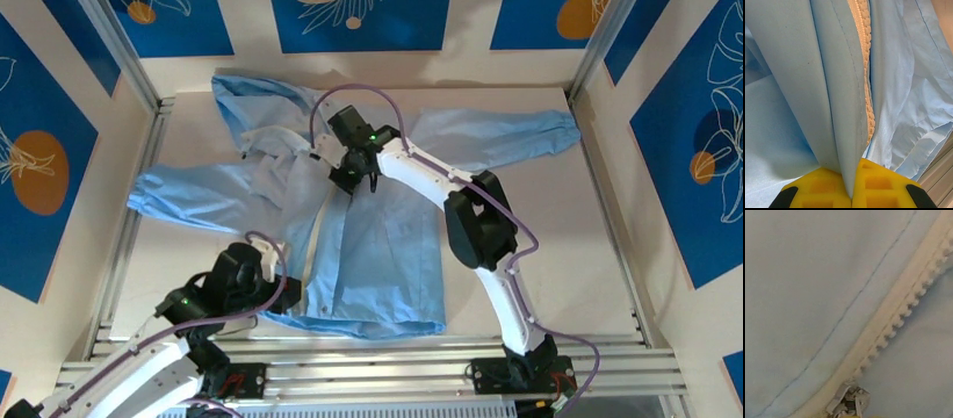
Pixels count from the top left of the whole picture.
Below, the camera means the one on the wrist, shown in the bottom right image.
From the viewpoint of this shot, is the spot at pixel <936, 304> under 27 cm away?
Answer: yes
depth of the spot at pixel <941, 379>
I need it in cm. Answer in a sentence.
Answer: The spot at pixel <941, 379> lies at roughly 14.4 cm from the camera.
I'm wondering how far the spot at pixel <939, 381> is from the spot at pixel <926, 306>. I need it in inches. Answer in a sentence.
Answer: The Euclidean distance from the spot at pixel <926, 306> to the spot at pixel <939, 381> measures 1.1 in.
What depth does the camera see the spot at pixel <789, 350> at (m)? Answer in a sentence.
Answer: In camera coordinates, the spot at pixel <789, 350> has a depth of 0.125 m.
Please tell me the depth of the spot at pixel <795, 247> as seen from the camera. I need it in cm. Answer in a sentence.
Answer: In camera coordinates, the spot at pixel <795, 247> has a depth of 12.2 cm.
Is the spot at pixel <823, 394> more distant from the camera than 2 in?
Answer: yes
